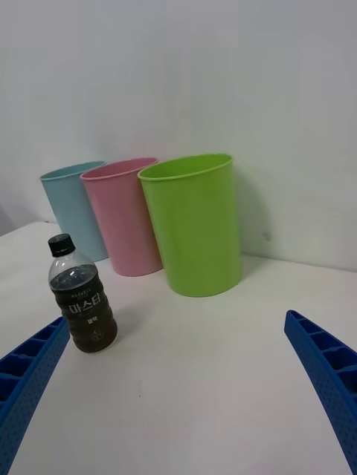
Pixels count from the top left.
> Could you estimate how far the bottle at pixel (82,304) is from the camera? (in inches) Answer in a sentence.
In this image, the depth of the bottle at pixel (82,304) is roughly 15.9in.
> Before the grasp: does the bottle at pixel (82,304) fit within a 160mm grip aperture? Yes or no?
yes
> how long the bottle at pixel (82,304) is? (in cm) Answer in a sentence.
The longest visible dimension of the bottle at pixel (82,304) is 18.6cm.
